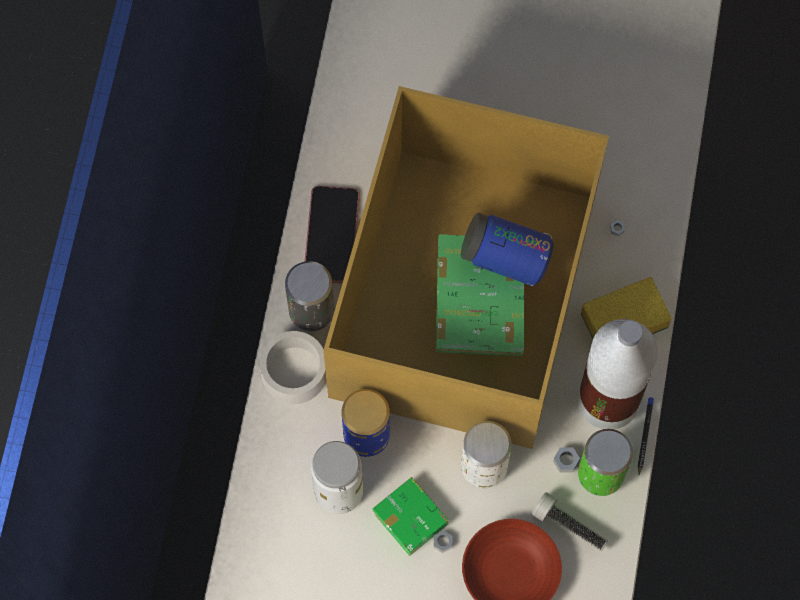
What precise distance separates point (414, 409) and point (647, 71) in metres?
0.651

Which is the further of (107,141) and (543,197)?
(543,197)

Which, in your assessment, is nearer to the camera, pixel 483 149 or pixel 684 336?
pixel 483 149

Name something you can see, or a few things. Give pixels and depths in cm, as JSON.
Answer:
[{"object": "nut", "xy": [566, 452], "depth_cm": 307.4}, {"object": "bolt", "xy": [570, 523], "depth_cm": 302.7}]

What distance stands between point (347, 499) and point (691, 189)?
2.318ft

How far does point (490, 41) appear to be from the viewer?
3297 mm

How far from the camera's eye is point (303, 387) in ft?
10.061

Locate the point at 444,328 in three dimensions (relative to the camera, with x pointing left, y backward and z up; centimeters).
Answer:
(-6.2, -303.3, -4.0)

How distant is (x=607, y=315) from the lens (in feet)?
10.211

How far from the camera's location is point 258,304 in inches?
156.70

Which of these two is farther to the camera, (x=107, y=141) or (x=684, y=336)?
(x=684, y=336)

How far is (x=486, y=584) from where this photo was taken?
3.018 meters

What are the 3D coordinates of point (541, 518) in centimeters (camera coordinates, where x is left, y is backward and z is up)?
(-19.7, -302.9, -30.4)

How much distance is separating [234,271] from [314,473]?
3.715ft

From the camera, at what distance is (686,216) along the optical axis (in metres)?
3.204

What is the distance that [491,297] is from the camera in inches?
120.41

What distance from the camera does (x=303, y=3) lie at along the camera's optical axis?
13.718 feet

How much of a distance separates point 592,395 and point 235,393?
109.0 centimetres
